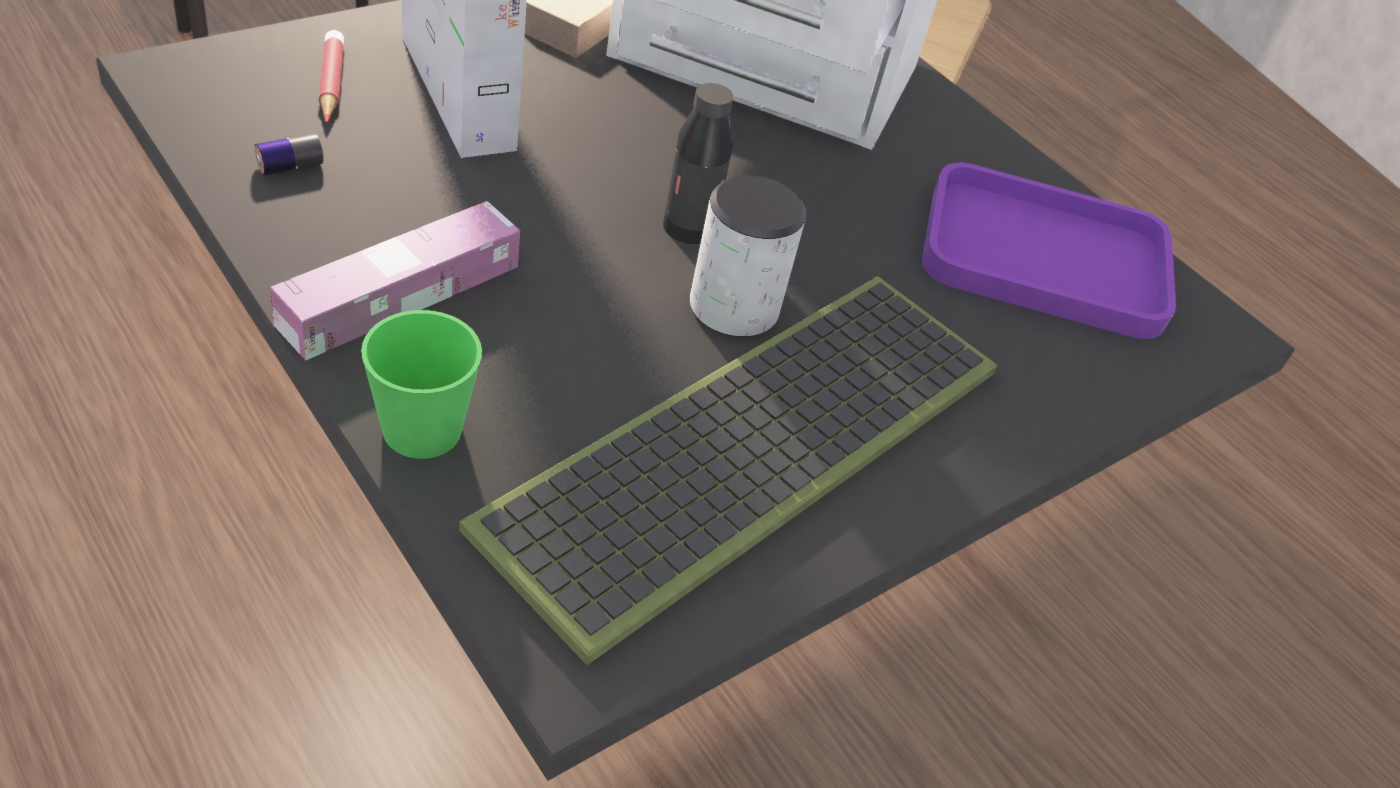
Input: If you stretched a string from the box at <393, 278> straight to the tray at <1051, 250>, how long would it be? Answer in millimetres.
Output: 591
Input: Which lies at a shorter distance from the camera: the box at <393, 278> or pixel <1161, 301>?
Output: box at <393, 278>
Input: dist pixel <1161, 301> to pixel <362, 270>? Answer in millimetres.
Output: 681
Input: Give me the depth of the tray at <1051, 250>. Answer in millimetres.
Output: 1145
Input: Camera-to-bottle at <699, 162> range? Answer in millimetres.
Output: 1014
Input: Checking: how far is the battery at <289, 154> from my camera right now? Answer in millimetres.
Output: 1039
Input: Check if pixel <362, 270> is closer to camera than pixel <1261, 68>. Return a boolean.
Output: true
